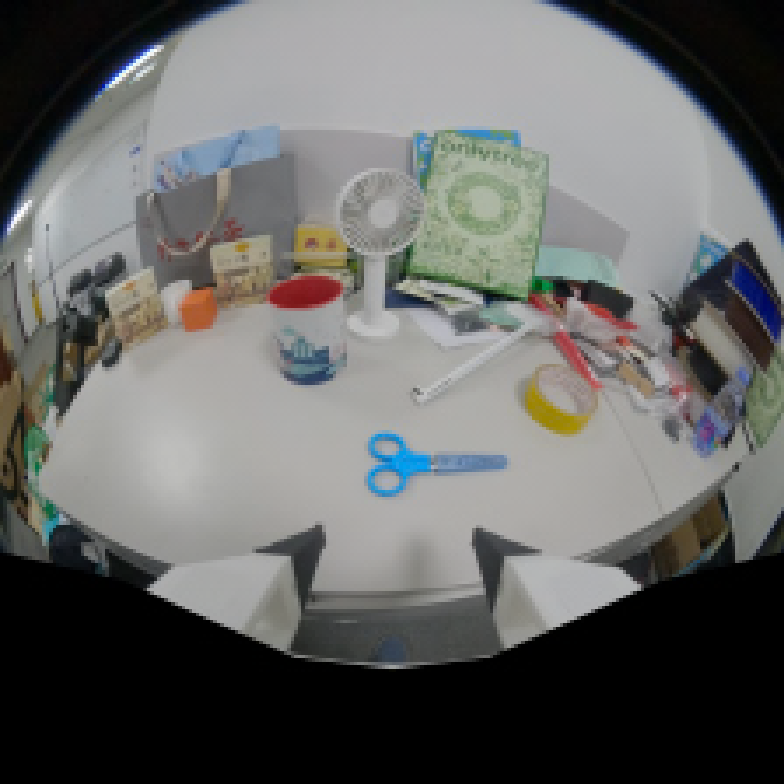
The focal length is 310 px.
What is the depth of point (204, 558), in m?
0.181
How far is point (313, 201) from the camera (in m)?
0.498
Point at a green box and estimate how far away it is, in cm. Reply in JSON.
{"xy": [477, 215], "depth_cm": 42.2}
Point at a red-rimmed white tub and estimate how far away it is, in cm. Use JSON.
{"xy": [313, 327], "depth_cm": 27.7}
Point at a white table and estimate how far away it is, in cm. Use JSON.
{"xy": [211, 474], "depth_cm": 23.8}
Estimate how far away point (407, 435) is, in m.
0.287
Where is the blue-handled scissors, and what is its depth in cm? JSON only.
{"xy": [421, 463], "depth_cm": 25.7}
